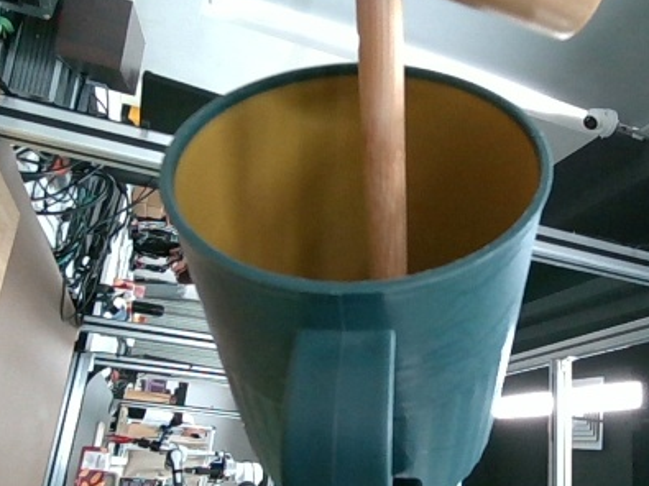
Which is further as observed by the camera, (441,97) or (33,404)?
(33,404)

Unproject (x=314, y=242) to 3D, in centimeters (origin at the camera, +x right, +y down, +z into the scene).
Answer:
(-0.2, 0.0, 16.9)

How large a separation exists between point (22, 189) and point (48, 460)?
3.741 ft

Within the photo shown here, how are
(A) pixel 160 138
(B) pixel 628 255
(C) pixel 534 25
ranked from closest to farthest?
(C) pixel 534 25
(A) pixel 160 138
(B) pixel 628 255

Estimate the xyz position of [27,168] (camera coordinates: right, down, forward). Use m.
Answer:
(-0.418, -0.105, 0.955)

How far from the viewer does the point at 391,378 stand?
10.1cm

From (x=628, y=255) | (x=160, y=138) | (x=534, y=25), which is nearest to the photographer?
(x=534, y=25)

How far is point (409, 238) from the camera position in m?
0.175

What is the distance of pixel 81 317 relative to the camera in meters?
1.779

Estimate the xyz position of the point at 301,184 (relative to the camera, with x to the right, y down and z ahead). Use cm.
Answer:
(-0.5, -1.4, 16.1)

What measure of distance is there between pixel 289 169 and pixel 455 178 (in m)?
0.041

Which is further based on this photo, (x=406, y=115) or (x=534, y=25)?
(x=406, y=115)

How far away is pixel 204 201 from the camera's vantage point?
139 mm

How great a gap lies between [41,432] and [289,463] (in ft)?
5.450

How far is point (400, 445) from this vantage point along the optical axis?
13.1 centimetres

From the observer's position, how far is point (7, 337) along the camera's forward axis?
1028mm

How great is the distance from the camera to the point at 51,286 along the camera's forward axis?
53.08 inches

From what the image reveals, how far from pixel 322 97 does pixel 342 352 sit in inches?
2.90

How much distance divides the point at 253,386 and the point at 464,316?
46 mm

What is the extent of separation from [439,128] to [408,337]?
67 mm

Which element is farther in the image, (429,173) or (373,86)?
(429,173)

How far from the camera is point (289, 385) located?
100mm

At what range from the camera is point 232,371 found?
0.132m
